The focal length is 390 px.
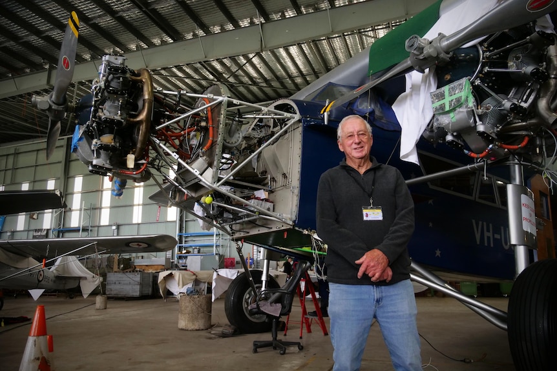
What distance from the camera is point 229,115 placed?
4.52 meters

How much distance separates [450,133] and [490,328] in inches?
208

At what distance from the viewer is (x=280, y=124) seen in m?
4.48

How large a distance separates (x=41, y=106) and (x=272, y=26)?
7.67 metres

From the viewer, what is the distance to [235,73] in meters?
13.9

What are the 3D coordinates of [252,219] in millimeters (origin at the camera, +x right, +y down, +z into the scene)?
(-306, 393, 4566)

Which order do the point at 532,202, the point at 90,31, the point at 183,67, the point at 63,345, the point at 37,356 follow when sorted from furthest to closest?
the point at 183,67 > the point at 90,31 > the point at 63,345 > the point at 532,202 > the point at 37,356

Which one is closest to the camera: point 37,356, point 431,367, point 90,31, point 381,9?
point 37,356

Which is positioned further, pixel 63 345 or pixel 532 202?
pixel 63 345

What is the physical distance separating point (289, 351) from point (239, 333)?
4.70ft

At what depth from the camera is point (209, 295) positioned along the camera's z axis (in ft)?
23.6

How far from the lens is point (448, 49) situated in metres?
3.14

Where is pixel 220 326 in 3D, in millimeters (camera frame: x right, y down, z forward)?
(-968, 2359, 6535)

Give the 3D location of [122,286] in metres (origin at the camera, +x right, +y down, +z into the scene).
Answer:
(-5.62, 3.66, 14.06)

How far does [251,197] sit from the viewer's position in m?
4.68

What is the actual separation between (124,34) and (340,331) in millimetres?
12148

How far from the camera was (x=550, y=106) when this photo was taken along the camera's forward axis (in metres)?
3.09

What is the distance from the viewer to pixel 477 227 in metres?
5.23

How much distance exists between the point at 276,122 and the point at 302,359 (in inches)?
106

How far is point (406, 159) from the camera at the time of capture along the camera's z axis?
362cm

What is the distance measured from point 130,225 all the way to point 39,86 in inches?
460

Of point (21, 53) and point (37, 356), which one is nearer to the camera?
point (37, 356)

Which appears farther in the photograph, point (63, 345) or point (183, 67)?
point (183, 67)
